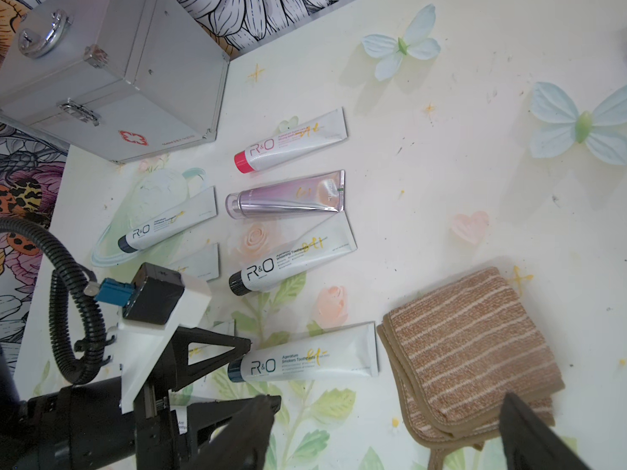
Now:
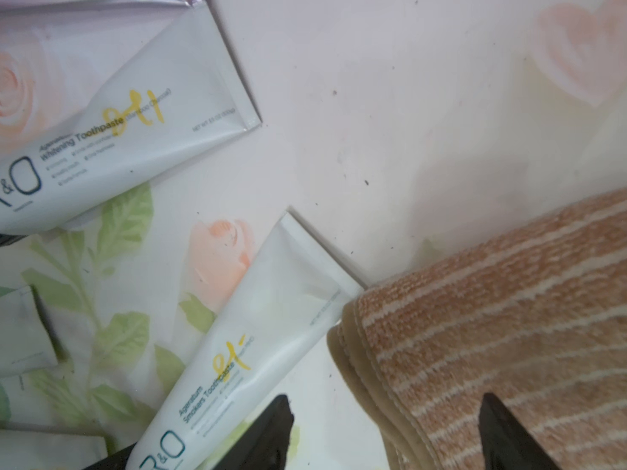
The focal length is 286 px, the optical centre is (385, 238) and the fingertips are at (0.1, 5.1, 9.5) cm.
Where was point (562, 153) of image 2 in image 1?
[465, 259]
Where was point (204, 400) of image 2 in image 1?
[295, 360]
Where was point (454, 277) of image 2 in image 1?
[424, 299]
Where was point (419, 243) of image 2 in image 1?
[415, 292]
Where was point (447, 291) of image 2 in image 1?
[421, 303]
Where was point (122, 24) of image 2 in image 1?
[310, 215]
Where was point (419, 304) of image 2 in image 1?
[412, 309]
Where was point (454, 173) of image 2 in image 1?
[427, 266]
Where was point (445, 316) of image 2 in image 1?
[421, 313]
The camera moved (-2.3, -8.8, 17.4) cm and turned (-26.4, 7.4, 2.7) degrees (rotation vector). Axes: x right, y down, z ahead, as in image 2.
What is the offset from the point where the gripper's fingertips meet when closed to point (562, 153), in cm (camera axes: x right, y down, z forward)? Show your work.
Same point in image 1: (465, 259)
Lens distortion: small
Corrected for the turn = (465, 259) rotated by (26.4, -7.4, -2.7) degrees = (428, 119)
Disparity in x = 428 - 562 = -134 px
Pixels from centre = 428 - 385 = 43 px
Depth = (focal length · move right - pixels from centre · move ahead) / disparity = (286 · (-2.3) - 43 · 17.4) / (-134) = (-657.8 - 748.2) / (-134) = -1406 / (-134) = 10.5 cm
Right of the camera ≈ 6.5 cm
Down from the camera ≈ -2.9 cm
Offset = (right, down, depth) - fingertips = (6.5, -2.9, 10.5) - (0.1, 5.1, 9.5) = (6.4, -8.0, 1.0) cm
Is that point where the fingertips would close? no
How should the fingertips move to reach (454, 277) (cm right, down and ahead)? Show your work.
Same point in image 1: (424, 299)
Lens distortion: small, but non-square pixels can throw off triangulation
Depth ≈ 11.2 cm
Right of the camera = (x - centre x) · depth / focal length = (454 - 385) · 11.2 / 286 = 2.7 cm
Down from the camera = (y - centre y) · depth / focal length = (277 - 238) · 11.2 / 286 = 1.5 cm
Offset = (right, down, depth) - fingertips = (2.7, 1.5, 11.2) - (0.1, 5.1, 9.5) = (2.6, -3.6, 1.7) cm
Is that point where the fingertips would close? no
